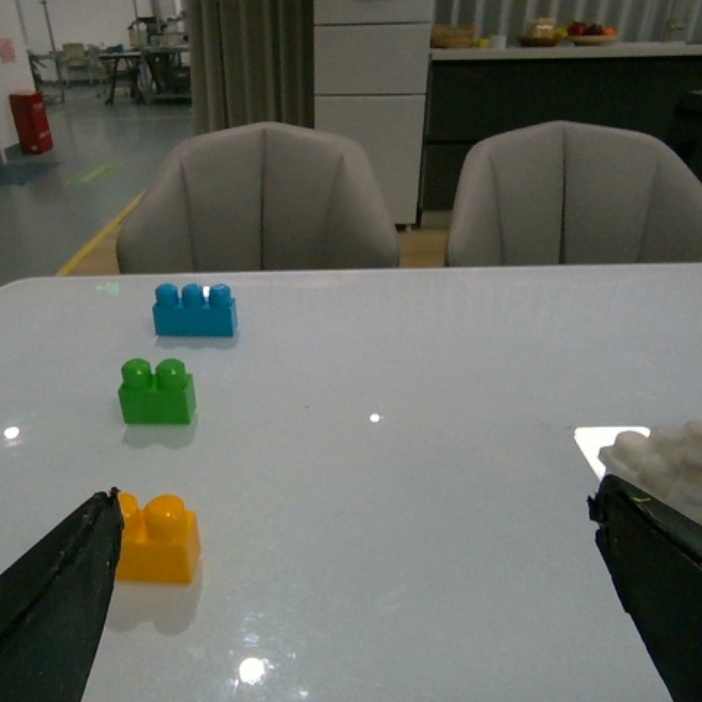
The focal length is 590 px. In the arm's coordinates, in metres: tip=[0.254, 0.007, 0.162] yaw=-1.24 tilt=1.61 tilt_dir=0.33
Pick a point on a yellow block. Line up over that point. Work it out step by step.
Yellow block: pixel (161, 538)
Where the gripper would land: below the image
Gap right in the image ≈ -0.086 m
Gap up in the image ≈ 0.198 m
Image right, in the arm's axes = (cos(yaw), sin(yaw)) = (cos(-1.24), sin(-1.24)) = (0.325, -0.946)
Image up, in the arm's axes = (-sin(yaw), cos(yaw)) = (0.946, 0.325)
Move = gap right × image right + gap up × image up = -0.086 × (0.325, -0.946) + 0.198 × (0.946, 0.325) = (0.159, 0.146) m
Target = tip + move = (0.254, 0.007) + (0.159, 0.146) = (0.413, 0.153) m
Length of the move = √(0.159² + 0.146²) = 0.216 m
Lined up to begin with (within 0.02 m)? 0.216 ≥ 0.02, so no
